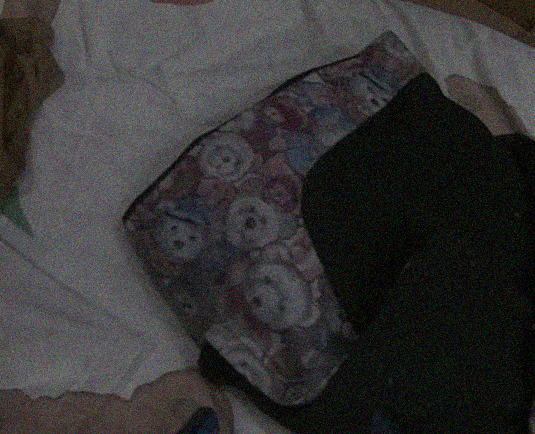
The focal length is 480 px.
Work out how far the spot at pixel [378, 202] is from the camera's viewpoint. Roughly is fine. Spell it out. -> Thirteen inches
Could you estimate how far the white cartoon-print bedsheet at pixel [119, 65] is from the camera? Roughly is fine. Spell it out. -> Sixteen inches
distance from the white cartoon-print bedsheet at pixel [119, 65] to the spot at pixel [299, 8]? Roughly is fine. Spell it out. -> Eight inches
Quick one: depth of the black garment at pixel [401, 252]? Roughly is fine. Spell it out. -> Thirteen inches
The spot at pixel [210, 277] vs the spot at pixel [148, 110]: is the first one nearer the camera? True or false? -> True
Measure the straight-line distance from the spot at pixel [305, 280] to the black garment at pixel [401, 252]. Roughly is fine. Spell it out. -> Three inches
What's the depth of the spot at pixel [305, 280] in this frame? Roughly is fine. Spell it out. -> Twelve inches
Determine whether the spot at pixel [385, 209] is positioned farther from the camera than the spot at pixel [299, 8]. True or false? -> False
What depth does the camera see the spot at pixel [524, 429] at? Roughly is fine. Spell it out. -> Twelve inches
